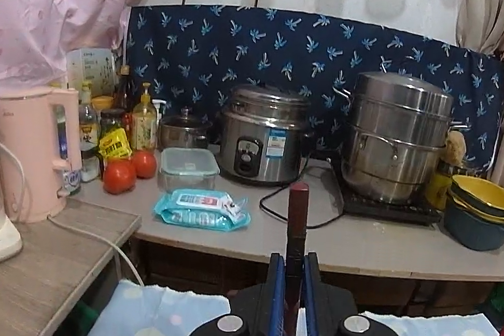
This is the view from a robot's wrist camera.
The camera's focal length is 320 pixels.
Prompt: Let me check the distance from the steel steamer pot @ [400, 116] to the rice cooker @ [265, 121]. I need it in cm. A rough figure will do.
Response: Approx. 35 cm.

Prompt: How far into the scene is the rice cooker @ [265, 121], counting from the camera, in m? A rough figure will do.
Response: Approx. 0.82 m.

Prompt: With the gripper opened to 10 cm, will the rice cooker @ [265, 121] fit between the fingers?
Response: No.

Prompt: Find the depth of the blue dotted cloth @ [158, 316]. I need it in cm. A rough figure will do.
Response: Approx. 41 cm.

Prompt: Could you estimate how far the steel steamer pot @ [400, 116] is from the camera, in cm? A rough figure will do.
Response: Approx. 74 cm.

